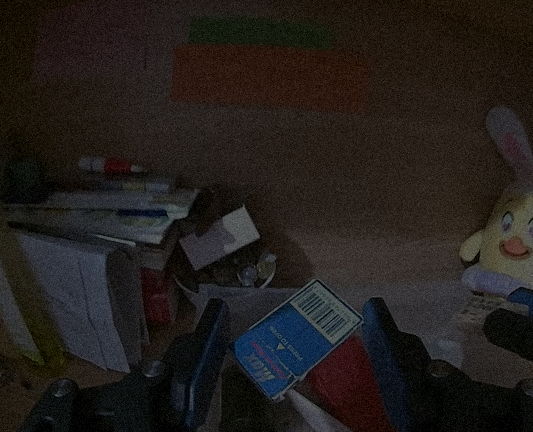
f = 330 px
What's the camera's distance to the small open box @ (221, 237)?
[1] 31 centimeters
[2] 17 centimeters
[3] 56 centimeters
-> 1
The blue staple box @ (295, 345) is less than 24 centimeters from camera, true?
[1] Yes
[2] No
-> 1
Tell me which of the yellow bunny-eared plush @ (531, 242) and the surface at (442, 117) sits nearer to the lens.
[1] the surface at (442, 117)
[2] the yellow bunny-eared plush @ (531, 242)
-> 2
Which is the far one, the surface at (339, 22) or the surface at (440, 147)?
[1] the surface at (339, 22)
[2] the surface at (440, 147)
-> 2
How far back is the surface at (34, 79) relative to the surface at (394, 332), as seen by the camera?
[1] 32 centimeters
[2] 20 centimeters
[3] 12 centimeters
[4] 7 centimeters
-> 2
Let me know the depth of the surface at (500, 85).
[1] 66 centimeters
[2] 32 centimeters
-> 2
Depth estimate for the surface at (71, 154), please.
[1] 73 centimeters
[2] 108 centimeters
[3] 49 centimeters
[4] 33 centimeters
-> 4
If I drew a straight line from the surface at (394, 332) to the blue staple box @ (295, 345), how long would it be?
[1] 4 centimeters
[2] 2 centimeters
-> 1
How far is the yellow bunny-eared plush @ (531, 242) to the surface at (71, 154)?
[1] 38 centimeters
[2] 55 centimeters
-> 2
